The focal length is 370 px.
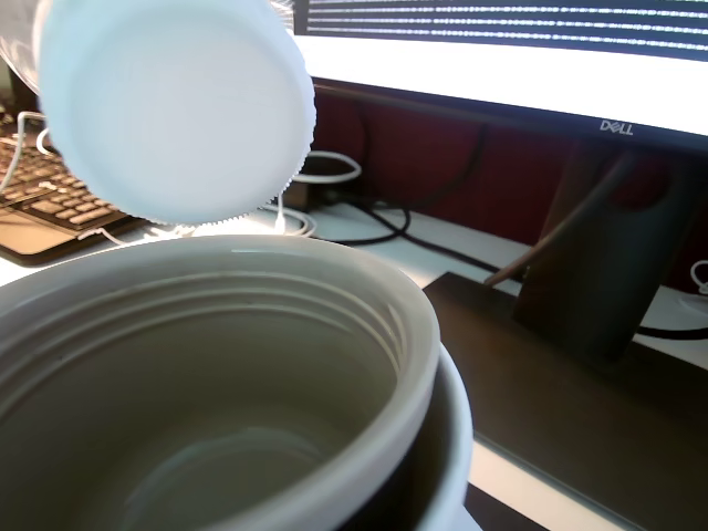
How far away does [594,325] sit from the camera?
0.248 m

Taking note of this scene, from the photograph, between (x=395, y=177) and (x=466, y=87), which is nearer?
(x=466, y=87)

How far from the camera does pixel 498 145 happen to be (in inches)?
17.43

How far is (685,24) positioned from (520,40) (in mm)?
65

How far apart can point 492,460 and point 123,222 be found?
14.13 inches

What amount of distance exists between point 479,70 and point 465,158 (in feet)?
0.943

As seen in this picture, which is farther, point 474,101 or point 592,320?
point 592,320

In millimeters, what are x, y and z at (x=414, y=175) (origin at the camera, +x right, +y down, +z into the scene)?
(79, -143, 517)

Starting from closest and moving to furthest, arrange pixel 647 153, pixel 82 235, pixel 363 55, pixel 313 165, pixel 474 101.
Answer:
pixel 647 153 < pixel 474 101 < pixel 363 55 < pixel 82 235 < pixel 313 165

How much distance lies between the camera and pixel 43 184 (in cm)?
37.2

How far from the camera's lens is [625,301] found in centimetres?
23.5

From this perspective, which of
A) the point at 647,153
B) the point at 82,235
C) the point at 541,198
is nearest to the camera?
the point at 647,153

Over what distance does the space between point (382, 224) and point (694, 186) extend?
31.7cm

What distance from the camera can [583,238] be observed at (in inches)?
9.32

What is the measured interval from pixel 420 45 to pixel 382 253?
0.218 meters

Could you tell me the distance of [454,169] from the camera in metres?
0.483

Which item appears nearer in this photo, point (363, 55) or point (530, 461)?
point (530, 461)

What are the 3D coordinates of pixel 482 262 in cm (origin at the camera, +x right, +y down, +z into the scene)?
(13.1, -1.6, 38.9)

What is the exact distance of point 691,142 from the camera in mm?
144

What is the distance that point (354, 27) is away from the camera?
0.791 feet

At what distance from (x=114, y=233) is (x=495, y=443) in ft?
1.154

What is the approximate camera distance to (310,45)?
27.1 cm

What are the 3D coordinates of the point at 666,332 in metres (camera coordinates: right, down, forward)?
(0.205, 0.036, 0.243)
